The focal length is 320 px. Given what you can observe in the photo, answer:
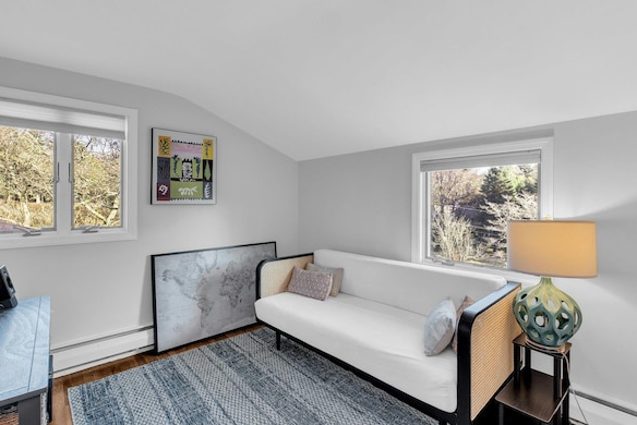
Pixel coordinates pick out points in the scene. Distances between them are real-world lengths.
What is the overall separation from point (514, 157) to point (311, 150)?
6.73 feet

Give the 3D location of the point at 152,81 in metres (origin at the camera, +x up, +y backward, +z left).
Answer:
(1.13, -2.79, 1.42)

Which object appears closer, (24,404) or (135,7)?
(24,404)

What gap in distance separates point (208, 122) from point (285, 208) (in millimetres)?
1304

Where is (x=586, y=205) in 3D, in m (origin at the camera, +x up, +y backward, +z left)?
(0.04, -1.89, -1.63)

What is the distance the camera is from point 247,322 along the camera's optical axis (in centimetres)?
353

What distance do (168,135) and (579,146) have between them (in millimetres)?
3220

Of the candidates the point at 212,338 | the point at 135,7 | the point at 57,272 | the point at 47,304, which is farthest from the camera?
the point at 212,338

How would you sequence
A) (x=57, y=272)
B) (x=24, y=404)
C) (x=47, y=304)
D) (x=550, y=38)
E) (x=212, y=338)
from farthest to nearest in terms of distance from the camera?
(x=212, y=338)
(x=57, y=272)
(x=47, y=304)
(x=550, y=38)
(x=24, y=404)

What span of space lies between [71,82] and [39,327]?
6.13ft

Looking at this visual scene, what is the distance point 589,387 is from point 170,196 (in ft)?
11.4

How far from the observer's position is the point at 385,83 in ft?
7.05

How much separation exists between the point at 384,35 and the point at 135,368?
3.05 m

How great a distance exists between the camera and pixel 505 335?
1884mm

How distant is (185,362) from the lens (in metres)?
2.78

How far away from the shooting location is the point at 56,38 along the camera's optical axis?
2066 millimetres

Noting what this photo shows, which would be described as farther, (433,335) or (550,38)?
(433,335)

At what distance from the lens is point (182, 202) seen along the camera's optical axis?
3140mm

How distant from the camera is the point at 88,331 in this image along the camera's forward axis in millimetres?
2720

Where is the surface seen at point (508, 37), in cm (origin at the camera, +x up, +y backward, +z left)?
(86, -152, -93)

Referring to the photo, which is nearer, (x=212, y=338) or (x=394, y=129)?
(x=394, y=129)

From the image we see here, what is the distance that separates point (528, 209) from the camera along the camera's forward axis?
224cm

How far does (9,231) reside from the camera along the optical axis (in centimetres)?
245
